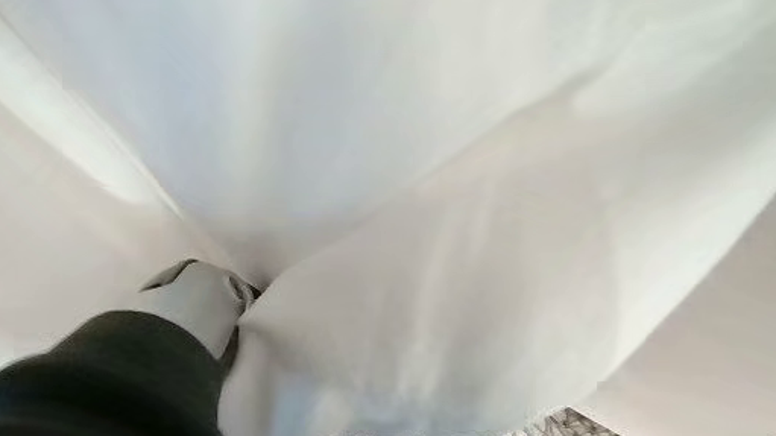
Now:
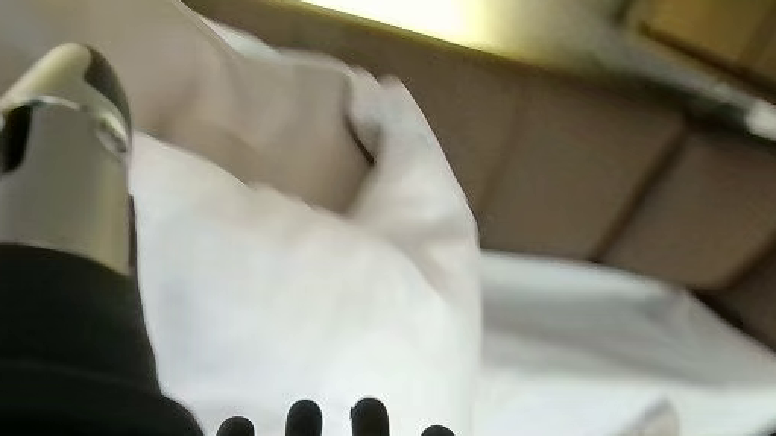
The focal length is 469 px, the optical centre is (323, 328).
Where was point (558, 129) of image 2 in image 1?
out of view
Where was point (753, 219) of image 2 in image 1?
out of view
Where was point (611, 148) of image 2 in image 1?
out of view
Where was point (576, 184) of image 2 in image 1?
out of view
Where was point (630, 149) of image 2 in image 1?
out of view
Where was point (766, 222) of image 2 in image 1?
out of view
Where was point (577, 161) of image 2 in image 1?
out of view
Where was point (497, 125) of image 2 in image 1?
out of view
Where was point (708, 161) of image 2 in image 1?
out of view
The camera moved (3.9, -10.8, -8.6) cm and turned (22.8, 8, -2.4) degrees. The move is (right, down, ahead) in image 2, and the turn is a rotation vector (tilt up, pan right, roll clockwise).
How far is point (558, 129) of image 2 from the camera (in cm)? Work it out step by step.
In image 1: out of view, so can't triangulate
Estimated depth: about 45.3 cm
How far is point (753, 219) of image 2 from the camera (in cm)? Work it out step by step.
In image 1: out of view, so can't triangulate
Estimated depth: about 55.1 cm
